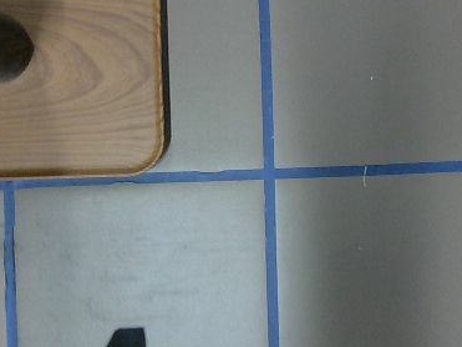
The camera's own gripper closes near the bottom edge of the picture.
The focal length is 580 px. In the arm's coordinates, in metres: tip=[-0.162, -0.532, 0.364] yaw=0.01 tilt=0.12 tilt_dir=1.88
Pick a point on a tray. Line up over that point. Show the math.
Tray: pixel (84, 114)
Spot straight below the gripper: (302, 197)
Gap right in the image ≈ -0.199 m
Gap up in the image ≈ 0.078 m
Image right, in the arm's axes = (cos(yaw), sin(yaw)) = (cos(0.01), sin(0.01)) = (1.000, 0.010)
Image up, in the arm's axes = (-sin(yaw), cos(yaw)) = (-0.010, 1.000)
Move = gap right · image right + gap up · image up = -0.199 · (1.000, 0.010) + 0.078 · (-0.010, 1.000) = (-0.200, 0.076) m
Target = tip + move = (-0.162, -0.532) + (-0.200, 0.076) = (-0.362, -0.456) m
Distance to move = √((-0.200)² + 0.076²) = 0.214 m
Lined up before moving (within 0.02 m)? 0.214 ≥ 0.02, so no
